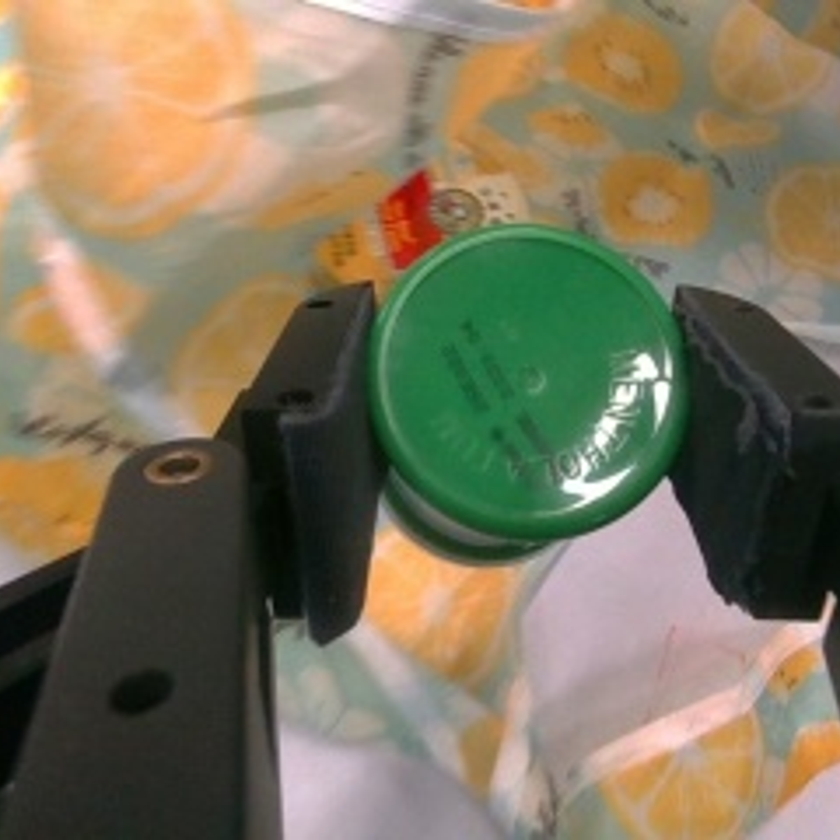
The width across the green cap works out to 3.6 centimetres.
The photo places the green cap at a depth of 8.5 centimetres.
